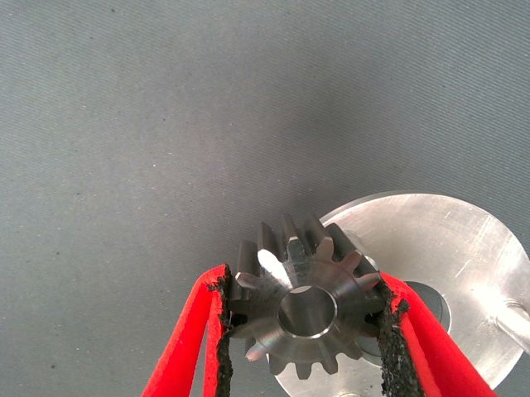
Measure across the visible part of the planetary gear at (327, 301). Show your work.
Physical span ~ 4.0 cm
Edges: (231, 285), (380, 310)
Span in pixels = sqrt((380 - 231)**2 + (310 - 285)**2) = 151 px
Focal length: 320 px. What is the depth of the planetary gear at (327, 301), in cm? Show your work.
Depth = focal length * physical span / span in pixels = 320 * 4.0 / 151 = 8.5 cm
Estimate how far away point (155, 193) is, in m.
0.143
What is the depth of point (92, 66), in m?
0.129
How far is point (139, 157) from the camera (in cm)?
13.9
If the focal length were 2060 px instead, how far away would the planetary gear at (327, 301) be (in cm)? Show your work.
Depth = focal length * physical span / span in pixels = 2060 * 4.0 / 151 = 54.6 cm
